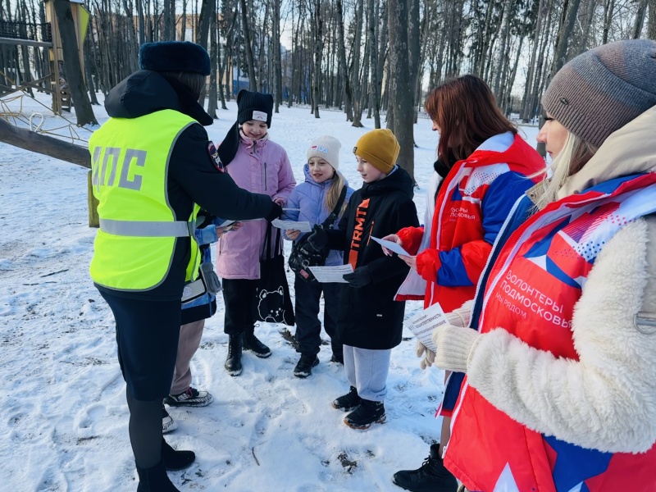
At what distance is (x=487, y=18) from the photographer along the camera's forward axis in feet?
72.4

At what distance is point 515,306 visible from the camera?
1159mm

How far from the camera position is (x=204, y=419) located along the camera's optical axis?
2848mm

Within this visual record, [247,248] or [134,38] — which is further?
[134,38]

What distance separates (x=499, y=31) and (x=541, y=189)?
76.8 feet

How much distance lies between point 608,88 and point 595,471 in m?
0.96

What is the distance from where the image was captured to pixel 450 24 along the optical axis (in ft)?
90.7

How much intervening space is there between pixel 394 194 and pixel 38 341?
10.3ft

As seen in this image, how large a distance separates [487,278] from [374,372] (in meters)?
1.53

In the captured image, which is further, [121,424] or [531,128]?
[531,128]

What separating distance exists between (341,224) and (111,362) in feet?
6.82

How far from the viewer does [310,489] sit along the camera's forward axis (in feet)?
7.64

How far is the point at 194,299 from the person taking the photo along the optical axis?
250 centimetres

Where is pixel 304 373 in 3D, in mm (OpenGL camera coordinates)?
(-180, -984, -3332)

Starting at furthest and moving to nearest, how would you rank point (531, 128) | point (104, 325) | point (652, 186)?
point (531, 128), point (104, 325), point (652, 186)

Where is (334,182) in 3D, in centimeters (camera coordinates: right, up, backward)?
(5, 48, -329)

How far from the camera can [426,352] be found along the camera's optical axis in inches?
76.4

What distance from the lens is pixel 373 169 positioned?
104 inches

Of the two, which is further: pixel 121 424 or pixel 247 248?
pixel 247 248

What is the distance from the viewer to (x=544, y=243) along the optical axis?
1.14 meters

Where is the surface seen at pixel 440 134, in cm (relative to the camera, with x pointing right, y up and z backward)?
(55, 54, -210)

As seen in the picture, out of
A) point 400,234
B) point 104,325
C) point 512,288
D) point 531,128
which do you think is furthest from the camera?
point 531,128

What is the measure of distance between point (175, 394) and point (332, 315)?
1202 mm
